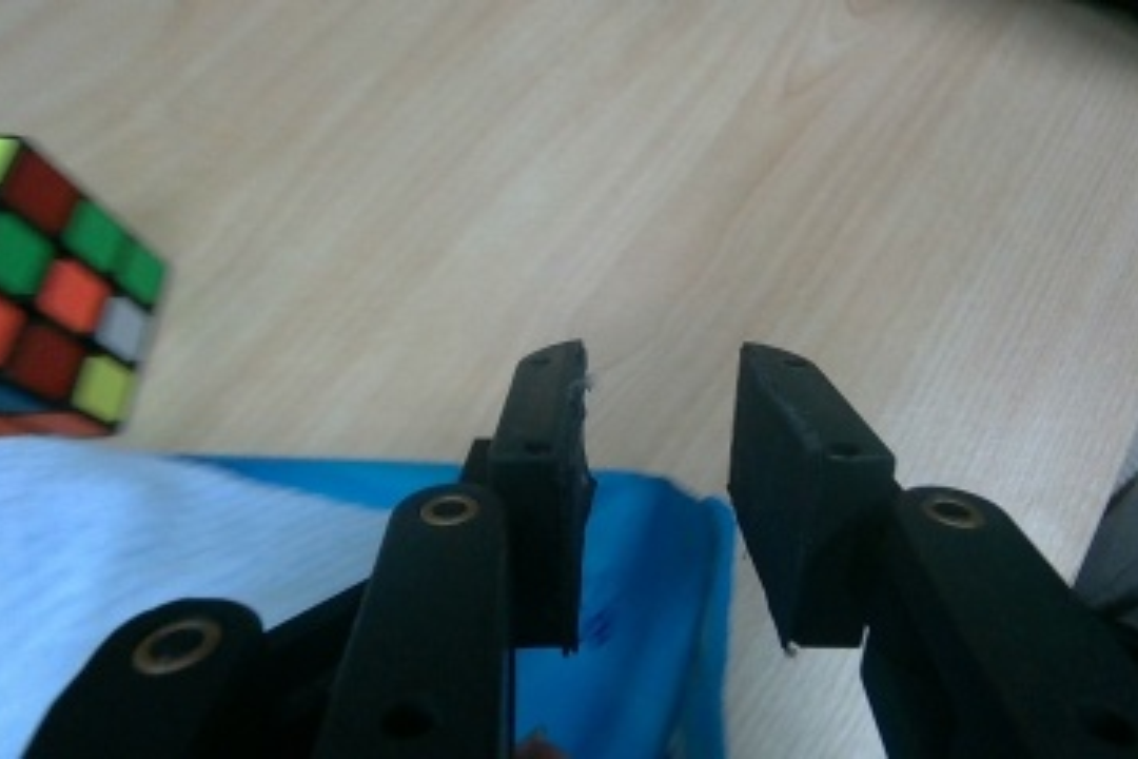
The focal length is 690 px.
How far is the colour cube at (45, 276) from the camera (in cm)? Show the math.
Actual size ≈ 6.9 cm
Opposite edges: (45, 159), (45, 431)
Size in the image = 431 − 159 = 272 px
Depth = focal length × actual size / size in the image = 690 × 6.9 / 272 = 17.5 cm
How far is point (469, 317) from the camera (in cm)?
19.5
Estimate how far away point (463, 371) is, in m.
0.19
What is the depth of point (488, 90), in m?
0.23
